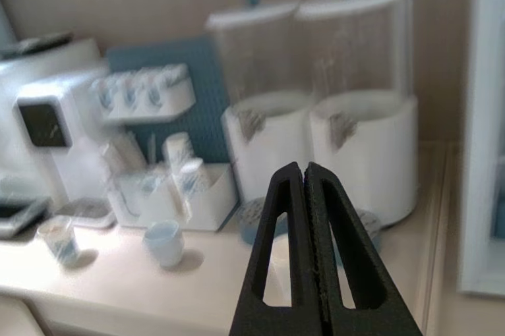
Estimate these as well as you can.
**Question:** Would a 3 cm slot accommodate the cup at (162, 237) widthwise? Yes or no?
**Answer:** No

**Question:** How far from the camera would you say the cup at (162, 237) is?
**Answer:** Approximately 90.7 cm

